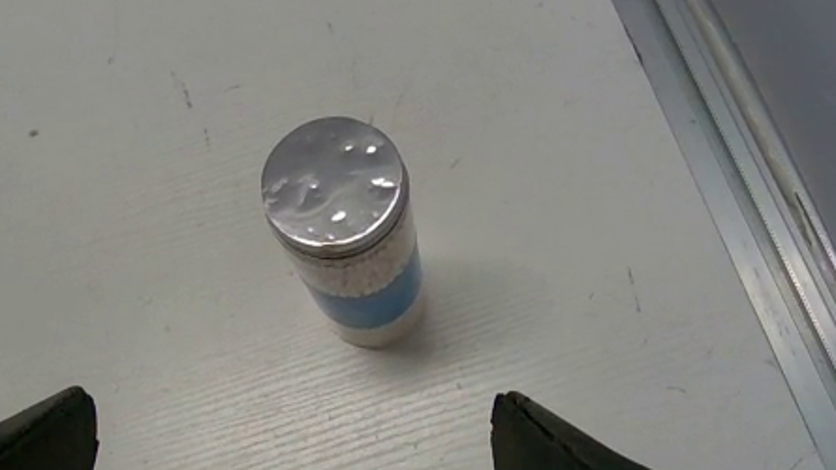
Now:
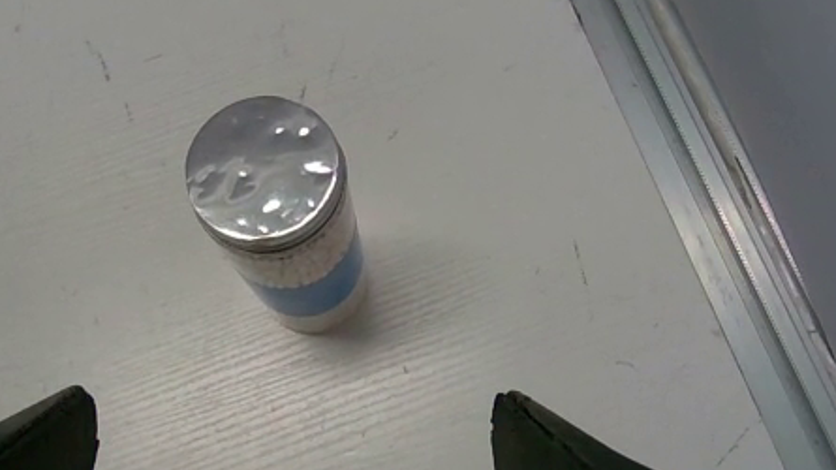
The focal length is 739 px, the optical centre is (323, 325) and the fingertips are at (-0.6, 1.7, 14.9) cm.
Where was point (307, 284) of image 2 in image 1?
[367, 294]
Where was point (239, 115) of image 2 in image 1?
[312, 133]
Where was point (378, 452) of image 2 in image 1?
[429, 463]
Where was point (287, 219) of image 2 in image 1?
[352, 228]
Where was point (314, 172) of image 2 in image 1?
[379, 185]
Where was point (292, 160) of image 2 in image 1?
[359, 176]
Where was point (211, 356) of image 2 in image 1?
[273, 365]
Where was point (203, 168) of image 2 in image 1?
[278, 180]
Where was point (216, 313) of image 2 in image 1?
[281, 325]
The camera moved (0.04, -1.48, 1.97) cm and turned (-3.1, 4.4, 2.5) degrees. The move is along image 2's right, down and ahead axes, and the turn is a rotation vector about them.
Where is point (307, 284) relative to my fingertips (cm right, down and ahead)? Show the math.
In image 1: (367, 294)
Lens distortion: small
Without the rotation = (367, 294) rotated by (3.1, -4.4, -2.5) degrees = (308, 253)
Disparity in y = 253 - 284 = -31 px
Pixels from centre = 253 - 325 = -72 px
Depth = (focal length * move down - pixels from centre * move ahead) / disparity = (739 * (-1.48) - (-72) * 1.97) / (-31) = (-1093.72 - (-141.84)) / (-31) = -951.88 / (-31) = 30.7 cm
Right of the camera = (x - centre x) * depth / focal length = (307 - 323) * 30.7 / 739 = -0.7 cm
Down from the camera = (y - centre y) * depth / focal length = (284 - 325) * 30.7 / 739 = -1.7 cm
Offset = (right, down, depth) - fingertips = (-0.7, -1.7, 30.7) - (-0.6, 1.7, 14.9) = (-0.1, -3.4, 15.8) cm
Between the fingers? no
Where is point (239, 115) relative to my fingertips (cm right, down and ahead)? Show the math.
In image 1: (312, 133)
Lens distortion: small
Without the rotation = (312, 133) rotated by (3.1, -4.4, -2.5) degrees = (245, 91)
Disparity in y = 91 - 115 = -24 px
Pixels from centre = 91 - 325 = -234 px
Depth = (focal length * move down - pixels from centre * move ahead) / disparity = (739 * (-1.48) - (-234) * 1.97) / (-24) = (-1093.72 - (-460.98)) / (-24) = -632.74 / (-24) = 26.4 cm
Right of the camera = (x - centre x) * depth / focal length = (239 - 323) * 26.4 / 739 = -3.0 cm
Down from the camera = (y - centre y) * depth / focal length = (115 - 325) * 26.4 / 739 = -7.5 cm
Offset = (right, down, depth) - fingertips = (-3.0, -7.5, 26.4) - (-0.6, 1.7, 14.9) = (-2.4, -9.2, 11.5) cm
Between the fingers? no
